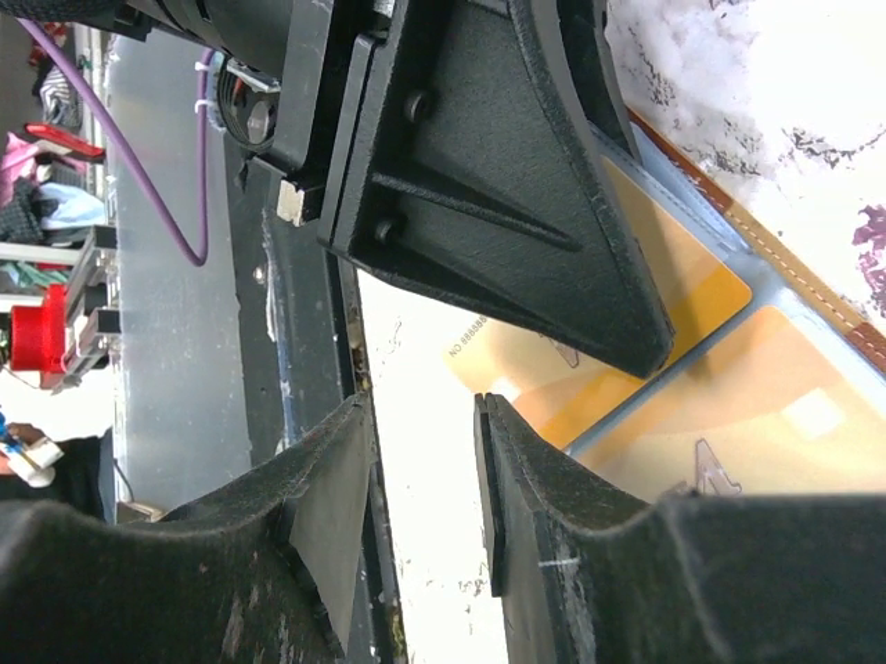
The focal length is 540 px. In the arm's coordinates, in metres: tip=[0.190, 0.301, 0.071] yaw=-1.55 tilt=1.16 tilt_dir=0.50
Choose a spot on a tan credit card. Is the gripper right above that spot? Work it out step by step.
Tan credit card: pixel (564, 390)
Going straight down, the gripper lands at: (533, 400)
Error right in the image ≈ 0.012 m
Error up in the image ≈ 0.004 m
Image right, in the arm's axes = (cos(yaw), sin(yaw)) = (cos(-1.55), sin(-1.55)) = (0.021, -1.000)
Image up, in the arm's axes = (-sin(yaw), cos(yaw)) = (1.000, 0.021)
Move = error right · image right + error up · image up = 0.012 · (0.021, -1.000) + 0.004 · (1.000, 0.021) = (0.004, -0.012) m
Goal = tip + move = (0.190, 0.301) + (0.004, -0.012) = (0.194, 0.289) m
Distance to move = √(0.004² + (-0.012)²) = 0.013 m
Lined up (within 0.02 m)? 0.013 < 0.02, so yes
